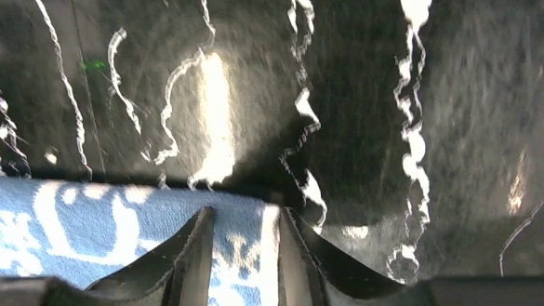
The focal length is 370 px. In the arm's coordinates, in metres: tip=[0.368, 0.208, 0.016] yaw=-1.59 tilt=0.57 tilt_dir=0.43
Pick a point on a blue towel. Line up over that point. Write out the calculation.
Blue towel: at (24, 227)
Going straight down, the gripper lands at: (246, 214)
Offset right in the image ≈ -0.112 m
Offset up in the image ≈ -0.018 m
Image right, in the arm's axes = (cos(yaw), sin(yaw)) = (cos(-1.59), sin(-1.59)) = (-0.019, -1.000)
Image up, in the arm's axes = (-sin(yaw), cos(yaw)) = (1.000, -0.019)
Move = offset right × image right + offset up × image up = -0.112 × (-0.019, -1.000) + (-0.018) × (1.000, -0.019) = (-0.016, 0.112) m
Target = tip + move = (0.368, 0.208) + (-0.016, 0.112) = (0.352, 0.320) m
Distance to move = √((-0.016)² + 0.112²) = 0.113 m
Lined up to begin with (within 0.02 m)? 0.113 ≥ 0.02, so no
